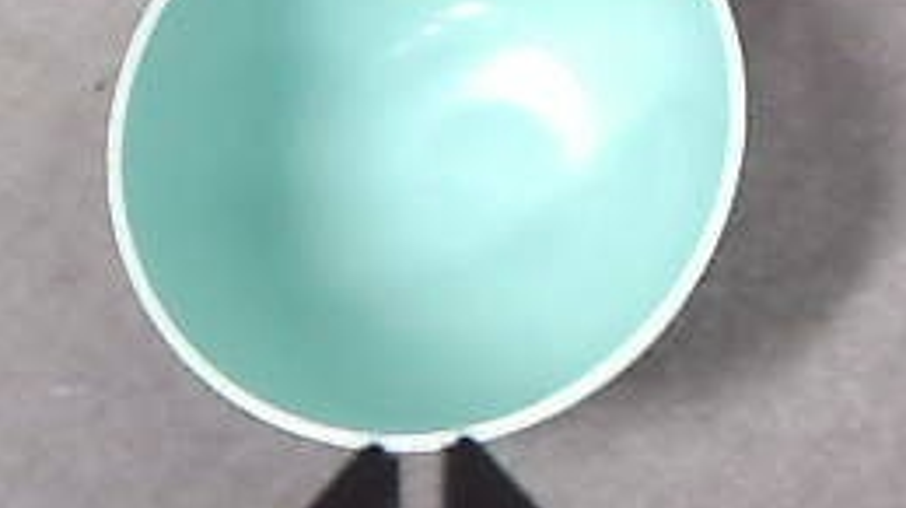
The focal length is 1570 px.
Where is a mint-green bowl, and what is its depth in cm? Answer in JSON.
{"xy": [428, 145], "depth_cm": 34.2}
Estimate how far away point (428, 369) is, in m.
0.32
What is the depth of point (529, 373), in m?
0.31
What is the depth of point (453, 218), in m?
0.34
